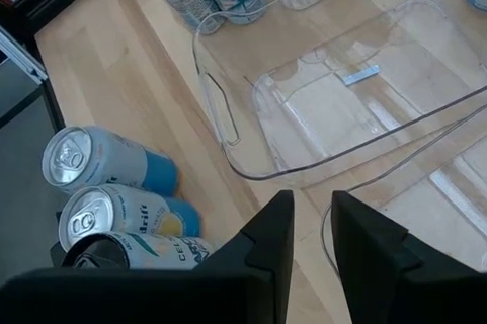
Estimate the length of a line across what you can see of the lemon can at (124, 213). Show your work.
True span: about 12.1 cm
Opposite edges: (60, 220), (192, 206)
Span in the image = sqrt((192 - 60)^2 + (220 - 206)^2) = 133 px
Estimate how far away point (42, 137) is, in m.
1.801
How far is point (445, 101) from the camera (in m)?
0.317
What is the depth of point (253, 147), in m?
0.366
